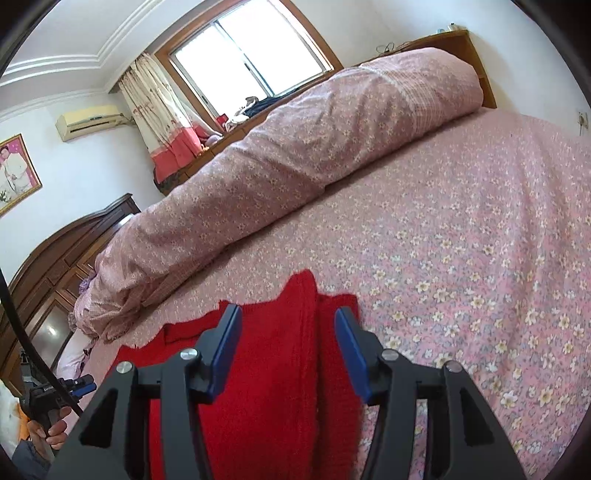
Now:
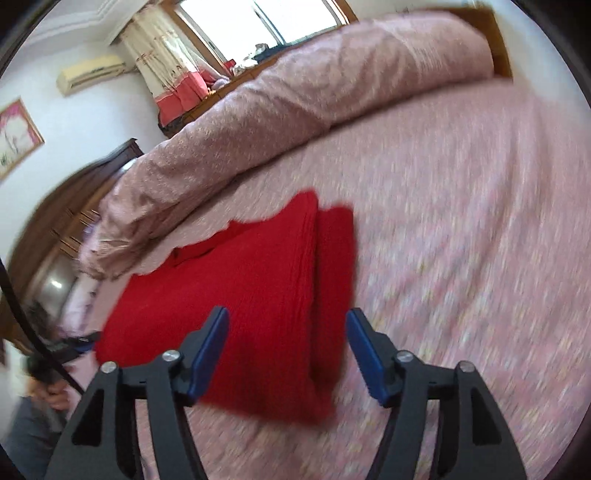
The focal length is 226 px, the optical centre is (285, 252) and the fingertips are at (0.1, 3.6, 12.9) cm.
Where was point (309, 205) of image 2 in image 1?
[307, 289]
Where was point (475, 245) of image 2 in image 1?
[503, 326]
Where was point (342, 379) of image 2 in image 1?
out of view
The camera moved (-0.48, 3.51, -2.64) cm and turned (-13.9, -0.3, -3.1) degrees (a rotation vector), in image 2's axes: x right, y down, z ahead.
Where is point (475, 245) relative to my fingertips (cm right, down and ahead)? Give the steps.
In image 1: (503, 326)
Lens distortion: too large to triangulate
Depth by eye ≈ 12.2 cm
Right of the camera ≈ 14.0 cm
Down from the camera ≈ -0.5 cm
Offset = (right, down, depth) - fingertips = (14.0, -0.5, 12.2) - (0.1, 3.6, 12.9) = (13.9, -4.1, -0.7) cm
Would the fingertips close on that exact spot? no
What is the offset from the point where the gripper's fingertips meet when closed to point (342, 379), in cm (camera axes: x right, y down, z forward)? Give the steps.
In image 1: out of view, so can't triangulate
Depth by eye ≈ 12.4 cm
Right of the camera ≈ 3.7 cm
Down from the camera ≈ 8.1 cm
Offset = (right, down, depth) - fingertips = (3.7, 8.1, 12.4) - (0.1, 3.6, 12.9) = (3.6, 4.5, -0.5) cm
Would the fingertips close on that exact spot? no
